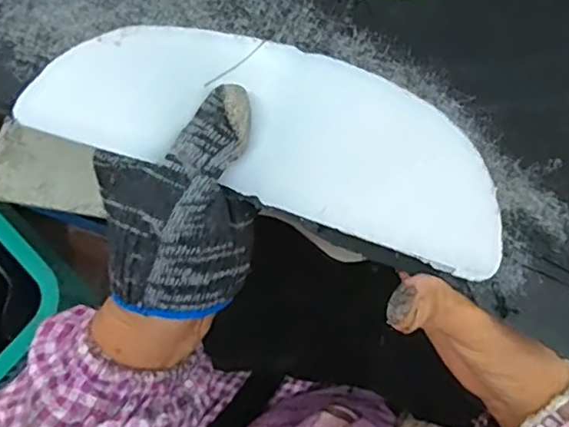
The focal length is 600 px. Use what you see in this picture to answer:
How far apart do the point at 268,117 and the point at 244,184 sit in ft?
0.110

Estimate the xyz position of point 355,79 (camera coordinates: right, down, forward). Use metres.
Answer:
(0.033, -0.062, 0.266)

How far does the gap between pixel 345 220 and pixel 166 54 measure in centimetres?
11.3

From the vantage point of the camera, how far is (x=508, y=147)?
0.256 meters

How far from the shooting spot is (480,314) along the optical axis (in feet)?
0.791

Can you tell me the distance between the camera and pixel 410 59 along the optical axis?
27.1 cm

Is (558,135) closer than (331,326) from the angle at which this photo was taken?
Yes

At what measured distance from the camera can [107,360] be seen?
0.306 metres

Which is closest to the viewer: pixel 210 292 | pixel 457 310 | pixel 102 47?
pixel 457 310

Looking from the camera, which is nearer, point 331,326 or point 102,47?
point 102,47

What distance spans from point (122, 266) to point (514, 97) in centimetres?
19.7

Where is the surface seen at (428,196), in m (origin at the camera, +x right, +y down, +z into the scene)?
(0.060, -0.008, 0.241)

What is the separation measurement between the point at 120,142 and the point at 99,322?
0.293 ft

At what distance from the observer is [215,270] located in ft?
0.965

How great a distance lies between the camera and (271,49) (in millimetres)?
281

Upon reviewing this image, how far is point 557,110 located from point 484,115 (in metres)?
0.036

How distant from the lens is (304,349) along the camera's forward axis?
52.9cm

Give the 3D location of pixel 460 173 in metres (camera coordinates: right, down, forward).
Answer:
(0.072, -0.016, 0.235)

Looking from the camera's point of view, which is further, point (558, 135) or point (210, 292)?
point (210, 292)

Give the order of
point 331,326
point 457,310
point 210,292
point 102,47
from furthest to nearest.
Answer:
point 331,326, point 210,292, point 102,47, point 457,310

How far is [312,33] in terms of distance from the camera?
282mm

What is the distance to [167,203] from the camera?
270mm

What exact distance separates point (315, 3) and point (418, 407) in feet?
1.131
